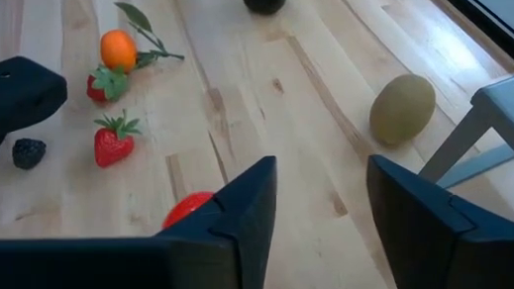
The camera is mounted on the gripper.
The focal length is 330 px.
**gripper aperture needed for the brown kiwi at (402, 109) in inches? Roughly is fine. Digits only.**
2

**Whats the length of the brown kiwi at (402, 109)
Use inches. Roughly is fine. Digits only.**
3

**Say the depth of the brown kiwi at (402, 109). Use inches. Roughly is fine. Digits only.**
11

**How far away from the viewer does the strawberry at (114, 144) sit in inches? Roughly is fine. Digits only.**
11

